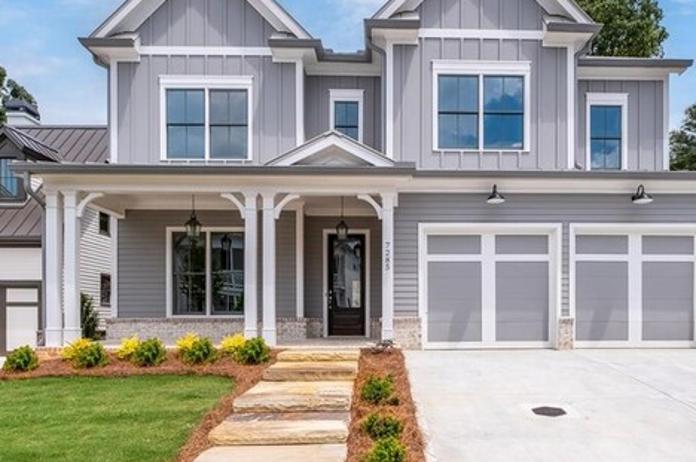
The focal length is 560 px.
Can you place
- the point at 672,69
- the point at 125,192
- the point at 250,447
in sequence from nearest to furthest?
the point at 250,447 → the point at 125,192 → the point at 672,69

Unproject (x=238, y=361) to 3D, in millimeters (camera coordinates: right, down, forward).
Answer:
(-1732, 2085, 9119)

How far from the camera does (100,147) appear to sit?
16786mm

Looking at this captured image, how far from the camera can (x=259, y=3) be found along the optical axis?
39.7 ft

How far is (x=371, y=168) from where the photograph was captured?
995cm

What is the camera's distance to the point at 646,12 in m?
25.8

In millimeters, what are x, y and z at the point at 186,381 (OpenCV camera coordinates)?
(-2292, 2141, 8210)

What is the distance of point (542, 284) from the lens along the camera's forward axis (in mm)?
11003

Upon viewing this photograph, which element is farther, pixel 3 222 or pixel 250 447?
pixel 3 222

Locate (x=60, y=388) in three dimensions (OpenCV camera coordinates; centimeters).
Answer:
(-394, 216, 801)

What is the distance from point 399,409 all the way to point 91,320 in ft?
32.3

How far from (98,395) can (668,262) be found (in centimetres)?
1034

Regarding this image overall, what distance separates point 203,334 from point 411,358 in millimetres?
4884

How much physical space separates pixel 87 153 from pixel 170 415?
493 inches

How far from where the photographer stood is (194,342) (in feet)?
30.9

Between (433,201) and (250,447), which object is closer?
(250,447)

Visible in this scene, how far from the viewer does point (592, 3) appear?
25.7 metres

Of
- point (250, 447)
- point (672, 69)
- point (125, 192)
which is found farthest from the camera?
point (672, 69)

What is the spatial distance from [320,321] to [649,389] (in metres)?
6.88

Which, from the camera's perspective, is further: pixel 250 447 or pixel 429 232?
pixel 429 232

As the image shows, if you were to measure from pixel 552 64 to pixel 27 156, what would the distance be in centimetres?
1339

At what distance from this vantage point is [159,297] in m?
12.6

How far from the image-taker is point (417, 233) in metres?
10.9
